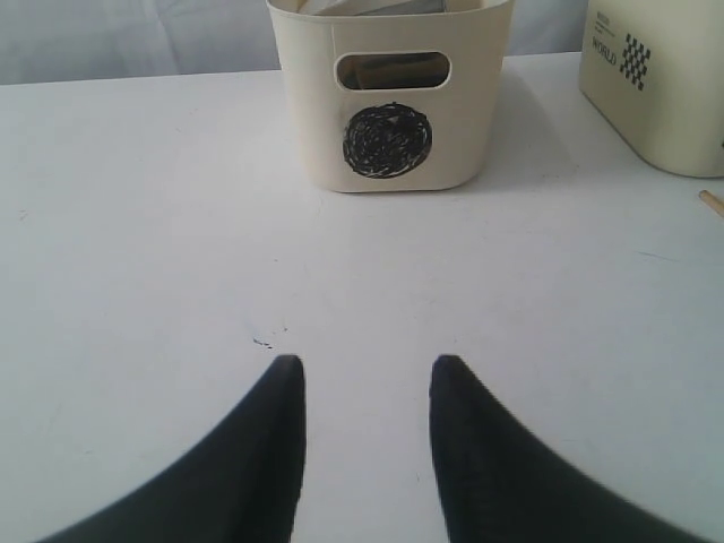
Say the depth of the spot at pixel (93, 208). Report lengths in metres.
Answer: ~0.458m
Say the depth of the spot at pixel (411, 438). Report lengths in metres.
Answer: ~0.281m
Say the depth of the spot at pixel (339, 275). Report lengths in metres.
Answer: ~0.380m
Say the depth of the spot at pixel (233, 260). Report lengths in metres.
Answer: ~0.398m
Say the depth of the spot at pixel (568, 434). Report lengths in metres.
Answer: ~0.280m
